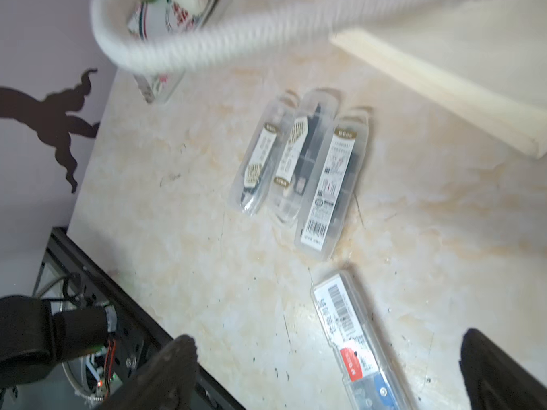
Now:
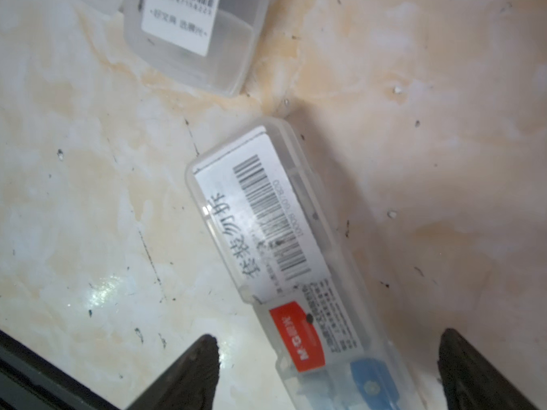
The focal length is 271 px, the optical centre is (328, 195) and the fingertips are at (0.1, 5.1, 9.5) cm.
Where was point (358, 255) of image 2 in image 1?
[377, 329]
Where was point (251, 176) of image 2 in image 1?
[334, 292]
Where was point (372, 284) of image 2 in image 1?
[383, 342]
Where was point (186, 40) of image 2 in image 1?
[315, 245]
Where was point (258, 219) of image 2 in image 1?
[336, 309]
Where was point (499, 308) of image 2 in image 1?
[439, 357]
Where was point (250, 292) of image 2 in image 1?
[332, 341]
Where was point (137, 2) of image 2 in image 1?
[300, 233]
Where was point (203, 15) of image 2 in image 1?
[321, 238]
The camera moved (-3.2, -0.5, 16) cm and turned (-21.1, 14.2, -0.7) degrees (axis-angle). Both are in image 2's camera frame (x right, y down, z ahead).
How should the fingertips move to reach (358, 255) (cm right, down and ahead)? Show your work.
In image 1: (377, 329)
Lens distortion: small
With the camera's turn undone = (377, 329) rotated by (21.1, -14.2, 0.7) degrees = (306, 219)
Parallax in x = 306 − 358 = -52 px
Pixels from centre = 306 − 328 = -22 px
Depth = (focal length × move right − pixels from centre × move ahead) / parallax = (271 × (-3.2) − (-22) × 16) / (-52) = (-867.2 − (-352)) / (-52) = -515.2 / (-52) = 9.9 cm
Right of the camera = (x − centre x) × depth / focal length = (358 − 328) × 9.9 / 271 = 1.1 cm
Down from the camera = (y − centre y) × depth / focal length = (255 − 195) × 9.9 / 271 = 2.2 cm
From the fingertips = (right, down, depth) − fingertips = (1.1, 2.2, 9.9) − (0.1, 5.1, 9.5) = (1.0, -2.9, 0.4) cm
Between the fingers? no
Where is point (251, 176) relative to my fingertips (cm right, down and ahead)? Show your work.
In image 1: (334, 292)
Lens distortion: small
With the camera's turn undone = (334, 292) rotated by (21.1, -14.2, 0.7) degrees = (266, 189)
Parallax in x = 266 − 251 = 15 px
Pixels from centre = 266 − 328 = -62 px
Depth = (focal length × move right − pixels from centre × move ahead) / parallax = (271 × (-3.2) − (-62) × 16) / 15 = (-867.2 − (-992)) / 15 = 124.8 / 15 = 8.3 cm
Right of the camera = (x − centre x) × depth / focal length = (251 − 328) × 8.3 / 271 = -2.4 cm
Down from the camera = (y − centre y) × depth / focal length = (176 − 195) × 8.3 / 271 = -0.6 cm
From the fingertips = (right, down, depth) − fingertips = (-2.4, -0.6, 8.3) − (0.1, 5.1, 9.5) = (-2.5, -5.7, -1.2) cm
Between the fingers? no
